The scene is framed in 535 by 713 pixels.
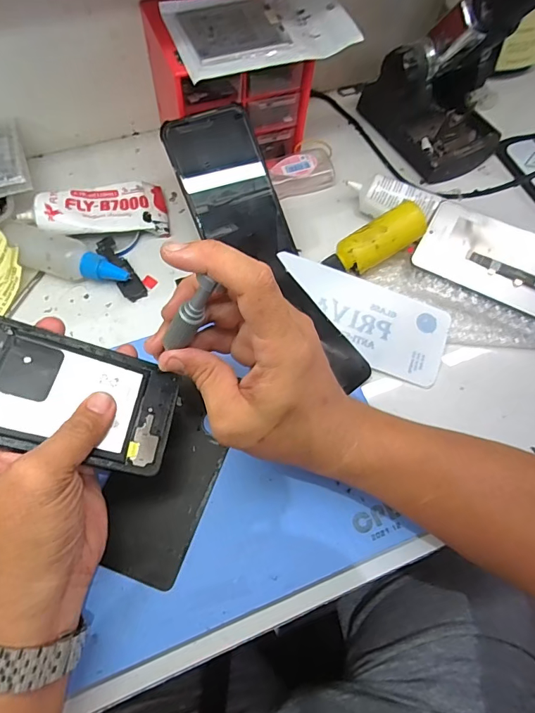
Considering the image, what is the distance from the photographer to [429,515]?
0.892 ft

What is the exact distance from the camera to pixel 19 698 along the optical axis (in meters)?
0.216

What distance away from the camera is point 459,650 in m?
0.435

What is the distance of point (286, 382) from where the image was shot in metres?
0.229

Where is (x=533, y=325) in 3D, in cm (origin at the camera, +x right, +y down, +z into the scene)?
(23.2, -2.7, 38.0)

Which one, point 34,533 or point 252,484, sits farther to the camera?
point 252,484

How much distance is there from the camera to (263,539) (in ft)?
1.004

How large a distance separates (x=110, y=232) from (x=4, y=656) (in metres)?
0.321

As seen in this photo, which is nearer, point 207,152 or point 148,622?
point 148,622

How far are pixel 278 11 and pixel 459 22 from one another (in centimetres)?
16.0

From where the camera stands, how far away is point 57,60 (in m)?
0.396

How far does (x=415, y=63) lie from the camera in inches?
15.92

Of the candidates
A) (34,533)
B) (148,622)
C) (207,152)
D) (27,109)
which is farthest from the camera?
(27,109)

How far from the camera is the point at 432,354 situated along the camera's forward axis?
375mm

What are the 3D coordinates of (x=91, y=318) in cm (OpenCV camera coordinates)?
(-15.5, -3.4, 38.1)

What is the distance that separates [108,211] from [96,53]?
0.144 metres

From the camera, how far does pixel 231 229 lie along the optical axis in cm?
38.6

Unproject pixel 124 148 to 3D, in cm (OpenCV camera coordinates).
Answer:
(-15.5, -22.6, 47.1)

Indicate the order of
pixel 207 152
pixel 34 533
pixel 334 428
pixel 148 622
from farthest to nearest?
pixel 207 152 > pixel 148 622 > pixel 334 428 > pixel 34 533

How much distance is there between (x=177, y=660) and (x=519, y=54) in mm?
713

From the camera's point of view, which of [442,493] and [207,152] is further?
[207,152]

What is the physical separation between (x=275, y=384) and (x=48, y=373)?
0.474ft

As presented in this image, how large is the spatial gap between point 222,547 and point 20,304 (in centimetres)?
26.9
